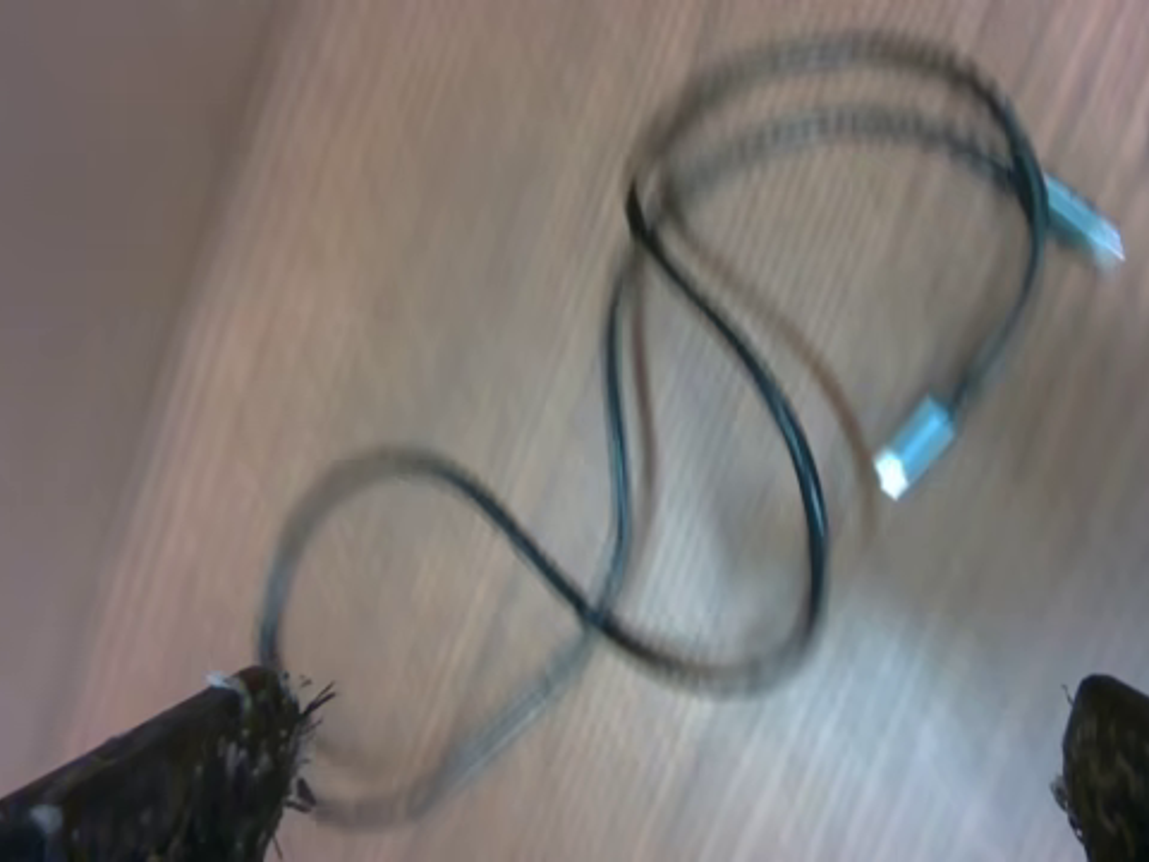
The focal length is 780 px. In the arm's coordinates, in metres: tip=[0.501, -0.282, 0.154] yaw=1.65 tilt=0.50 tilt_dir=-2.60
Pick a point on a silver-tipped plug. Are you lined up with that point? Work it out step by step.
Silver-tipped plug: at (925, 434)
Where the gripper would land: (807, 546)
Error right in the picture ≈ 0.036 m
Error up in the picture ≈ 0.035 m
Picture right, in the arm's axes = (cos(yaw), sin(yaw)) = (cos(1.65), sin(1.65)) = (-0.079, 0.997)
Picture up, in the arm's axes = (-sin(yaw), cos(yaw)) = (-0.997, -0.079)
Move = error right × picture right + error up × picture up = 0.036 × (-0.079, 0.997) + 0.035 × (-0.997, -0.079) = (-0.038, 0.033) m
New position = tip + move = (0.501, -0.282) + (-0.038, 0.033) = (0.463, -0.249) m
Distance to move = √((-0.038)² + 0.033²) = 0.050 m
Lined up (within 0.02 m)? 0.050 ≥ 0.02, so no
